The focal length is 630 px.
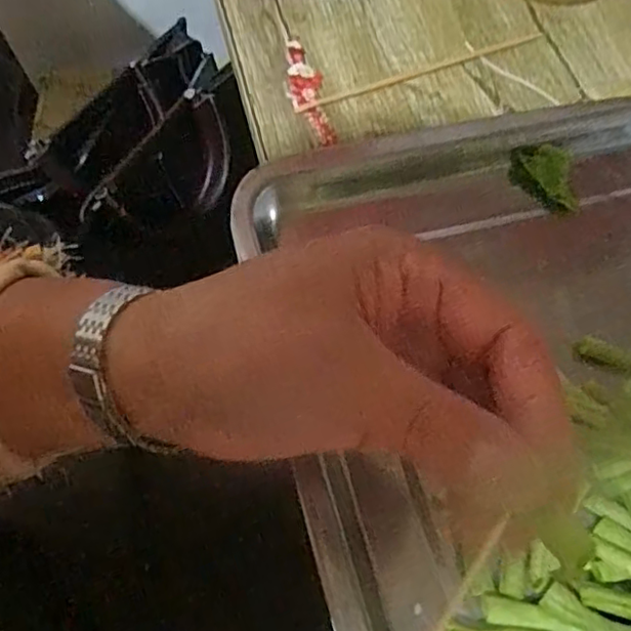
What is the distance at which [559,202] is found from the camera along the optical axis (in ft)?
1.089

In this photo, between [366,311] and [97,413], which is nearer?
[366,311]

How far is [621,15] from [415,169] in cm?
20.2

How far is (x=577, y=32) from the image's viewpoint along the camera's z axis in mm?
397

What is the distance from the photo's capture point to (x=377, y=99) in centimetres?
36.7

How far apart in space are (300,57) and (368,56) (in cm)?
4.1

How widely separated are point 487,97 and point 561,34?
0.077 metres

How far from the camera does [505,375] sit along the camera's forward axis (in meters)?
0.168

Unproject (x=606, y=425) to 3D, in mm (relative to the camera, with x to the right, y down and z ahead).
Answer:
(129, 49, 278)

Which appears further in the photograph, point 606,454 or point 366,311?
point 606,454

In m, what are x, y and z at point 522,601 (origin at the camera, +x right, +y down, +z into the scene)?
(0.081, 0.112, 0.247)

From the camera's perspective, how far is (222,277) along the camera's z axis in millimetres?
187

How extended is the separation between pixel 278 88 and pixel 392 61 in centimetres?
7.3

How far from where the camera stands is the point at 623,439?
0.275 m

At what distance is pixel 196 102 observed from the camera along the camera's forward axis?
51.3 centimetres

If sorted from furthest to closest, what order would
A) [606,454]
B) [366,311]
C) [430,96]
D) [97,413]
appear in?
1. [430,96]
2. [606,454]
3. [97,413]
4. [366,311]

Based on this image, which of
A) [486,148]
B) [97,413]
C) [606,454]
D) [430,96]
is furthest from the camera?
[430,96]

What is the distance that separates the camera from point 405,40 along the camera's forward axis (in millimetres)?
387

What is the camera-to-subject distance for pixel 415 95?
37.0cm

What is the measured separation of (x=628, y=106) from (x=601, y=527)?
0.738 feet

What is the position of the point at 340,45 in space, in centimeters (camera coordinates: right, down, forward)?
(1.5, -16.3, 38.1)

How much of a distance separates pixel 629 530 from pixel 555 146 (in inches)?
7.77
